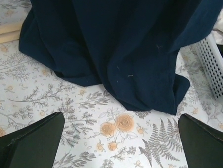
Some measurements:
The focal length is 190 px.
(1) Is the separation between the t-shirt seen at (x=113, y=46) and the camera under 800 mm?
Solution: Yes.
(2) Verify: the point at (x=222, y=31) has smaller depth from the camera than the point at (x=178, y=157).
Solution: No.
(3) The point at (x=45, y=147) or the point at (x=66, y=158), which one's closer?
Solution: The point at (x=45, y=147).
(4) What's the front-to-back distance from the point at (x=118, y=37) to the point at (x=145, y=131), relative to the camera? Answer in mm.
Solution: 110 mm.
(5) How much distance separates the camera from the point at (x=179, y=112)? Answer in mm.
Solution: 461 mm.
